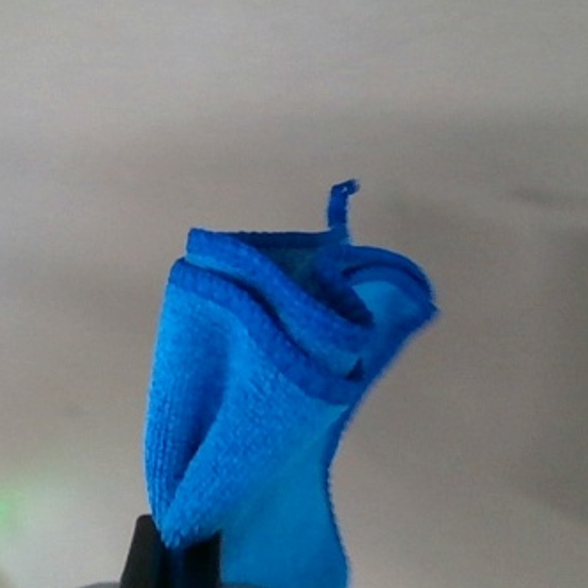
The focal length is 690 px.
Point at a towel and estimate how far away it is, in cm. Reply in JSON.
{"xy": [280, 326], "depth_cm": 13.9}
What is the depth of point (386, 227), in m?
0.366
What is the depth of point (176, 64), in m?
0.430
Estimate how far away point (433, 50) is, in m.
0.326
